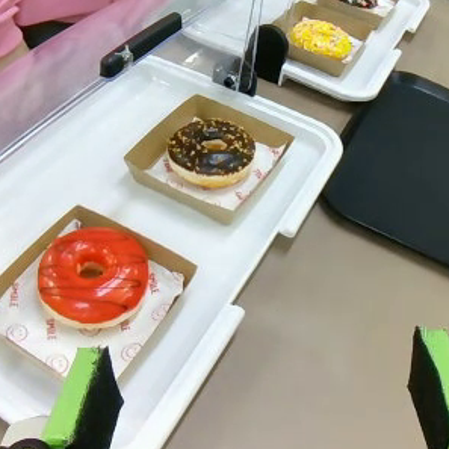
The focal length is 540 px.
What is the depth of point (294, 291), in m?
0.49
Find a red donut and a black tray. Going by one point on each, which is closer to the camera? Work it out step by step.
Red donut: at (92, 272), depth ≈ 43.1 cm
Black tray: at (439, 171), depth ≈ 63.5 cm
Compare the depths: 43.1 < 63.5
Closer: red donut
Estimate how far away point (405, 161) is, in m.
0.64
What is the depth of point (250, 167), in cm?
55.7
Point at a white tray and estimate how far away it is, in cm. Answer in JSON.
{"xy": [73, 159], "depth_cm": 56.3}
